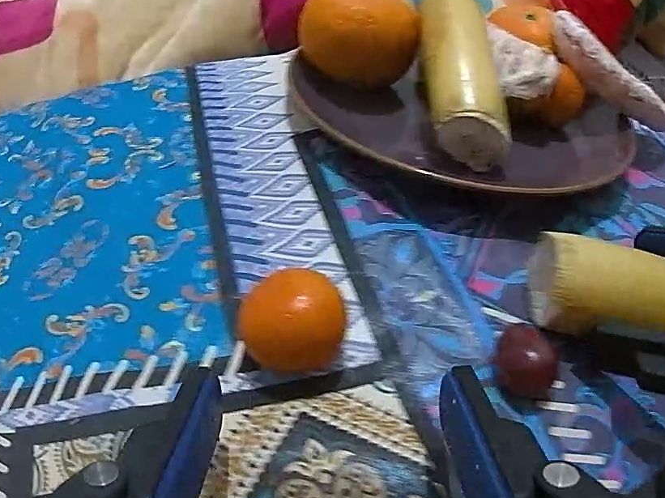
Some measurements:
Input: Which object has less sideways clearance from the picture's left border, the smaller orange at (292, 316) or the dark red fruit at (526, 363)?
A) the smaller orange
B) the dark red fruit
Output: A
Input: After rotating the frame by 180°, which direction from the dark red fruit at (526, 363), right or left, would you look to find the smaller orange at (292, 316)?
A) left
B) right
Output: B
